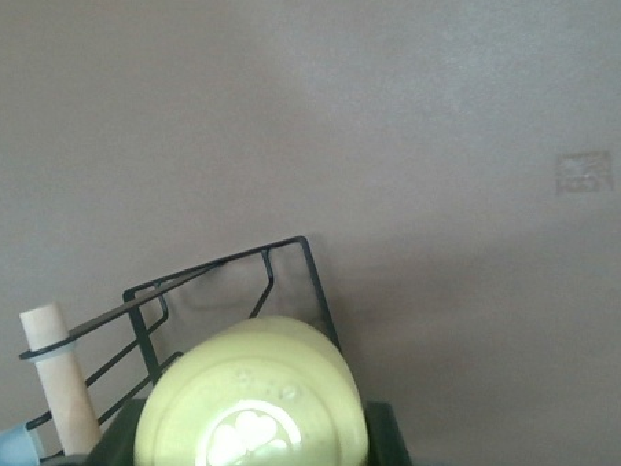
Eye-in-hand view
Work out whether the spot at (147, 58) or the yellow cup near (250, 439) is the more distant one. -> spot at (147, 58)
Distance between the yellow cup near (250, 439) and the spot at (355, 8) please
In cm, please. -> 27.4
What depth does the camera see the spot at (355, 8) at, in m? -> 0.320
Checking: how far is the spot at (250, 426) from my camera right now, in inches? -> 4.7
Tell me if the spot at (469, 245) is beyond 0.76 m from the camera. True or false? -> False
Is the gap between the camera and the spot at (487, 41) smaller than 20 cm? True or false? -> False
